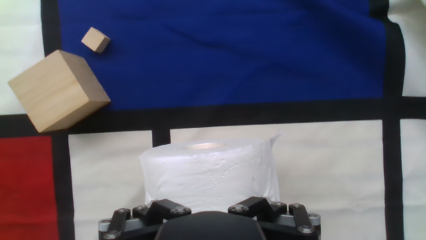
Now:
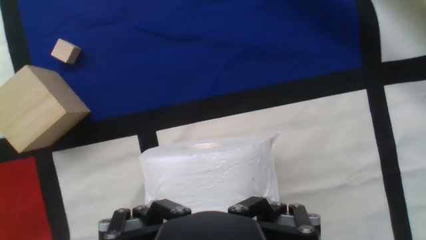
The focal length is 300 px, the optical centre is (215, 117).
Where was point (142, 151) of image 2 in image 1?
[152, 147]
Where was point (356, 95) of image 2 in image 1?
[371, 124]
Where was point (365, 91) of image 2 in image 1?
[380, 121]
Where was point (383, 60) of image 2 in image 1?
[403, 94]
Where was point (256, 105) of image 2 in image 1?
[271, 119]
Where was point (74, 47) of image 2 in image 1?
[104, 36]
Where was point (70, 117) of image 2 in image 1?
[92, 104]
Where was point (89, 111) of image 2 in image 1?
[109, 100]
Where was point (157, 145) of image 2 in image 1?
[169, 142]
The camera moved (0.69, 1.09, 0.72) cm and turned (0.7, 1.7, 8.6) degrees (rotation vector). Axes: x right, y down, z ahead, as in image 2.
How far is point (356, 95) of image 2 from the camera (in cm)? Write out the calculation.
Match in image 1: (371, 124)
Lens distortion: small
With the camera's turn undone = (371, 124) rotated by (-0.7, -1.7, -8.6) degrees = (359, 105)
Parallax in y = 105 - 95 = 10 px
Pixels from centre = 105 - 117 = -12 px
Depth = (focal length * move down - pixels from centre * move ahead) / parallax = (300 * 1.09 - (-12) * 0.72) / 10 = (327 - (-8.64)) / 10 = 335.64 / 10 = 33.6 cm
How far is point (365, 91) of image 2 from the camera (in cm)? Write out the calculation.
Match in image 1: (380, 121)
Lens distortion: small
With the camera's turn undone = (380, 121) rotated by (-0.7, -1.7, -8.6) degrees = (368, 101)
Parallax in y = 101 - 91 = 10 px
Pixels from centre = 101 - 117 = -16 px
Depth = (focal length * move down - pixels from centre * move ahead) / parallax = (300 * 1.09 - (-16) * 0.72) / 10 = (327 - (-11.52)) / 10 = 338.52 / 10 = 33.9 cm
